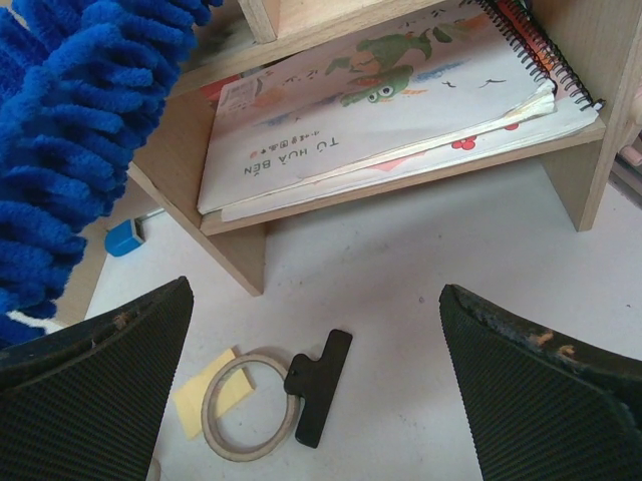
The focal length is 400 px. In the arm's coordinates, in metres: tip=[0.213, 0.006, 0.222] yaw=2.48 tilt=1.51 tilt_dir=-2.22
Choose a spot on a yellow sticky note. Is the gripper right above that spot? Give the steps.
Yellow sticky note: pixel (188, 398)
Spot straight below the gripper: (408, 420)
Error right in the image ≈ -0.212 m
Error up in the image ≈ 0.033 m
Image right, in the arm's axes = (cos(yaw), sin(yaw)) = (cos(2.48), sin(2.48)) = (-0.789, 0.614)
Image up, in the arm's axes = (-sin(yaw), cos(yaw)) = (-0.614, -0.789)
Move = error right * image right + error up * image up = -0.212 * (-0.789, 0.614) + 0.033 * (-0.614, -0.789) = (0.147, -0.156) m
New position = tip + move = (0.213, 0.006) + (0.147, -0.156) = (0.360, -0.150) m
Length of the move = sqrt(0.147^2 + (-0.156)^2) = 0.214 m
Lined up (within 0.02 m)? 0.214 >= 0.02, so no
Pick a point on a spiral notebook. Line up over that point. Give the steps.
Spiral notebook: pixel (417, 82)
Spot straight below the gripper: (408, 420)
Error right in the image ≈ 0.059 m
Error up in the image ≈ 0.224 m
Image right, in the arm's axes = (cos(yaw), sin(yaw)) = (cos(2.48), sin(2.48)) = (-0.789, 0.614)
Image up, in the arm's axes = (-sin(yaw), cos(yaw)) = (-0.614, -0.789)
Move = error right * image right + error up * image up = 0.059 * (-0.789, 0.614) + 0.224 * (-0.614, -0.789) = (-0.184, -0.141) m
New position = tip + move = (0.213, 0.006) + (-0.184, -0.141) = (0.029, -0.135) m
Length of the move = sqrt((-0.184)^2 + (-0.141)^2) = 0.232 m
Lined up to begin with (within 0.02 m)? 0.232 >= 0.02, so no
